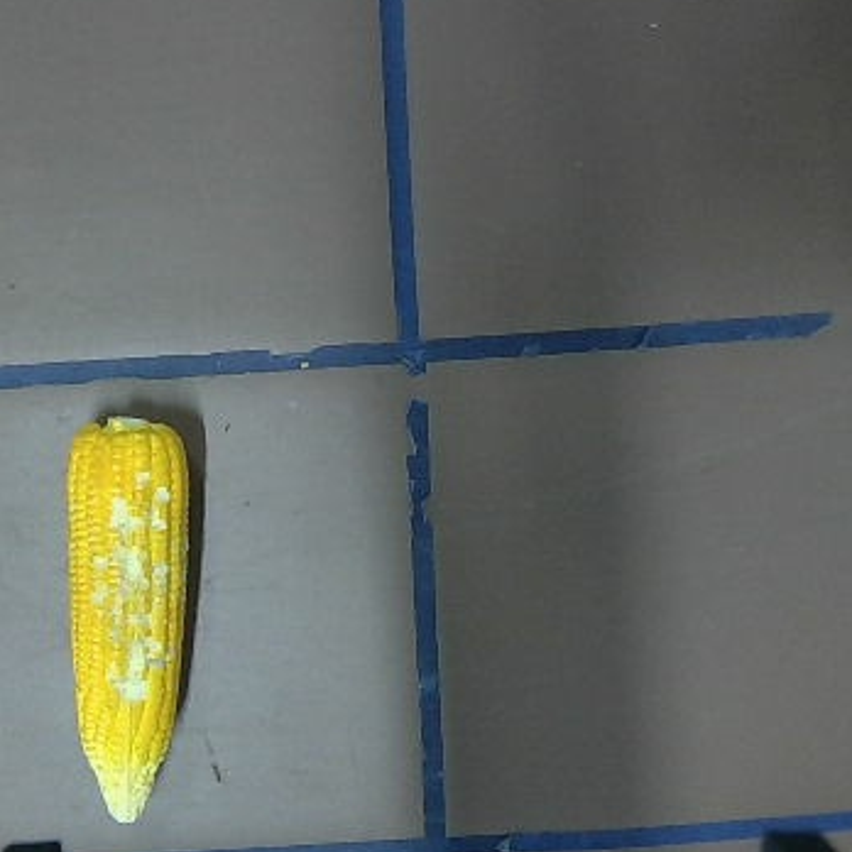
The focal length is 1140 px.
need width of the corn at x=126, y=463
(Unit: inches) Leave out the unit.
1.8
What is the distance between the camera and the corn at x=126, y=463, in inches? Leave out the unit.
18.4
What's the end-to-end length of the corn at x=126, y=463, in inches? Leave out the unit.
7.2
